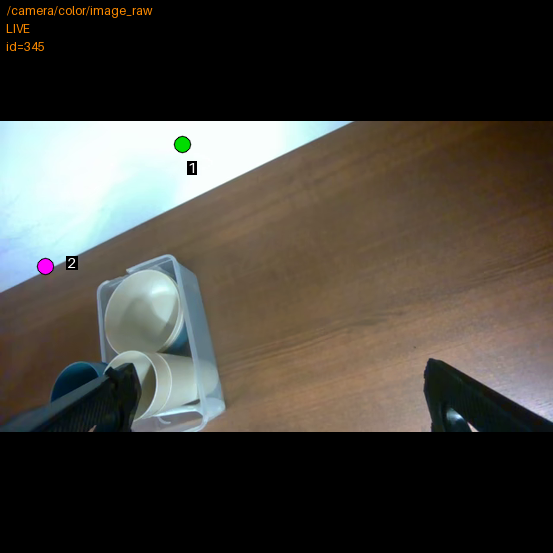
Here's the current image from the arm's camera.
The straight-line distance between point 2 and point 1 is 537 millimeters.
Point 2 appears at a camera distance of 750 millimeters.
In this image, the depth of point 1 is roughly 547 millimeters.
